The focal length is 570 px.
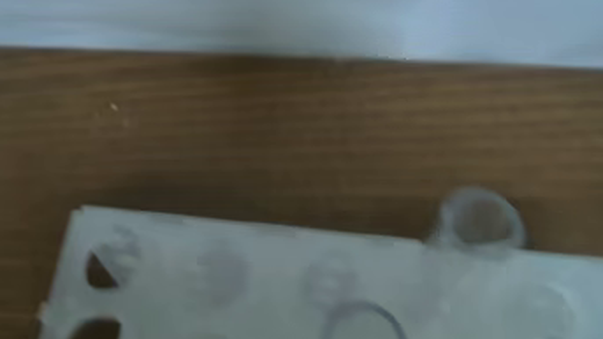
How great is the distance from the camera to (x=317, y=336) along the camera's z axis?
154 mm

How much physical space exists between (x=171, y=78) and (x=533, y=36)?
0.593ft

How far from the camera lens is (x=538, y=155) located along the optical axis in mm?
287

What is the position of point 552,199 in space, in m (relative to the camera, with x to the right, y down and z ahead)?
(0.116, 0.014, 0.277)

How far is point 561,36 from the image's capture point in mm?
290

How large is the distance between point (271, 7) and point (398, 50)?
0.07m

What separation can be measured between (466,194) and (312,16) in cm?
11.1

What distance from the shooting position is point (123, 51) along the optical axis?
0.30m

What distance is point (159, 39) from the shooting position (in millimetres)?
296

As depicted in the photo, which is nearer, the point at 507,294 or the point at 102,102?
the point at 507,294

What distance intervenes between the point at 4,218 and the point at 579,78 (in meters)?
0.30

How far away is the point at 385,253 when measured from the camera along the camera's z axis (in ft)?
0.54

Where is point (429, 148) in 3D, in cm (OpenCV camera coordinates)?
(6.1, -1.0, 28.3)

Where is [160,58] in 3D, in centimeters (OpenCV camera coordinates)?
(-7.5, -5.9, 30.0)

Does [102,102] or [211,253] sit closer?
[211,253]

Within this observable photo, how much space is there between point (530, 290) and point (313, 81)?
166 mm

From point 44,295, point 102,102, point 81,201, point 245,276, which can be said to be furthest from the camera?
point 102,102

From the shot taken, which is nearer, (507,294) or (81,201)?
(507,294)

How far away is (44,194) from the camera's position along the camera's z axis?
0.26 meters

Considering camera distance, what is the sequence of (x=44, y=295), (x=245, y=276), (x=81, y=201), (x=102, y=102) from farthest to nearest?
(x=102, y=102) > (x=81, y=201) > (x=44, y=295) > (x=245, y=276)

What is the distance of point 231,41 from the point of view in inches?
11.63

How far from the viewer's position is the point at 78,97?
28.7cm

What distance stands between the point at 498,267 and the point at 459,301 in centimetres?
1.5
